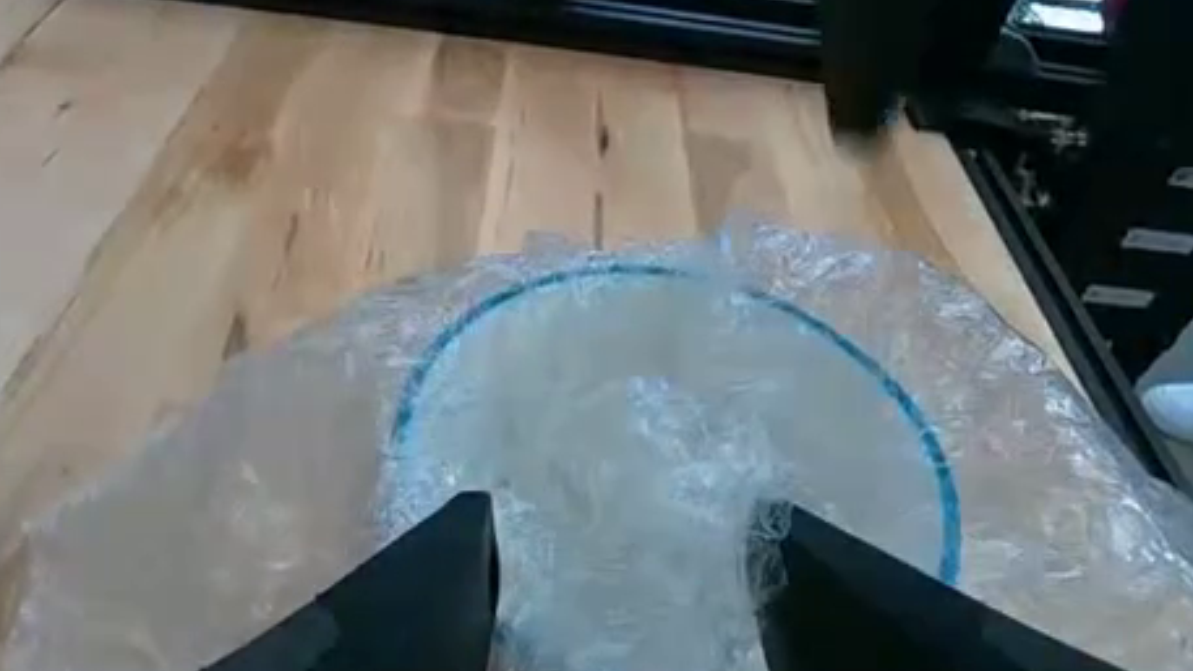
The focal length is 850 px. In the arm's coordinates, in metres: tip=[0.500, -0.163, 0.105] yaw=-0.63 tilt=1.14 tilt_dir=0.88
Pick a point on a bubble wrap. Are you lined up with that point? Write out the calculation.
Bubble wrap: at (651, 332)
Going straight down, the gripper lands at: (620, 567)
Error right in the picture ≈ 0.007 m
Error up in the picture ≈ 0.045 m
Picture right, in the arm's axes = (cos(yaw), sin(yaw)) = (cos(-0.63), sin(-0.63)) = (0.808, -0.589)
Picture up, in the arm's axes = (-sin(yaw), cos(yaw)) = (0.589, 0.808)
Move = error right × picture right + error up × picture up = 0.007 × (0.808, -0.589) + 0.045 × (0.589, 0.808) = (0.032, 0.032) m
Target = tip + move = (0.500, -0.163) + (0.032, 0.032) = (0.532, -0.131) m
Length of the move = √(0.032² + 0.032²) = 0.045 m
Lined up (within 0.02 m)? 0.045 ≥ 0.02, so no
